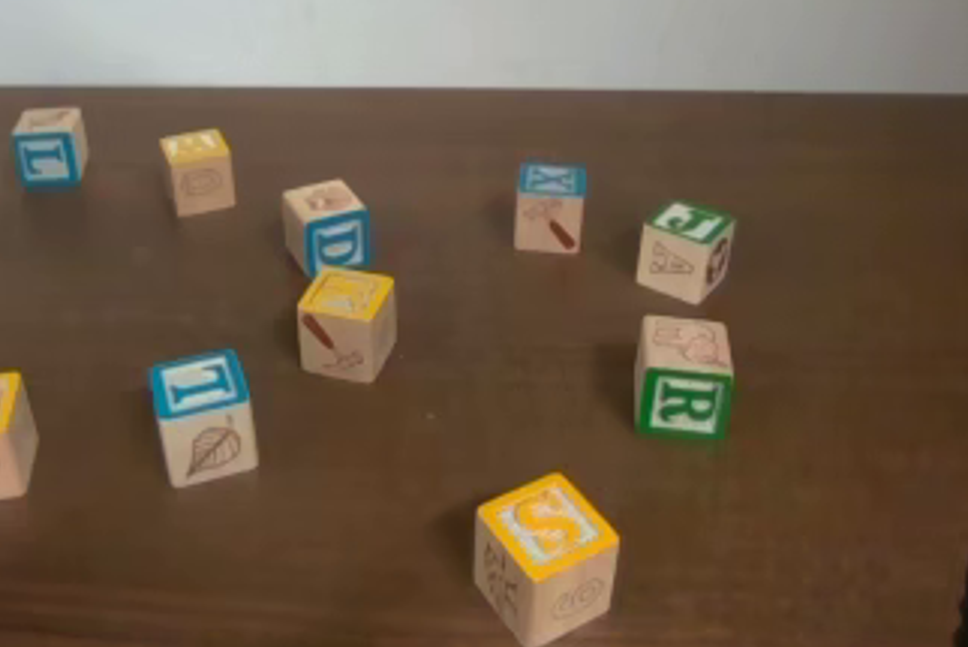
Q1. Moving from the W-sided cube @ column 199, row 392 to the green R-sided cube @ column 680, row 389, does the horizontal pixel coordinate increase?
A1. Yes

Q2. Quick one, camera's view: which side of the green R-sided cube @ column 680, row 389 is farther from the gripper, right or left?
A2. Right

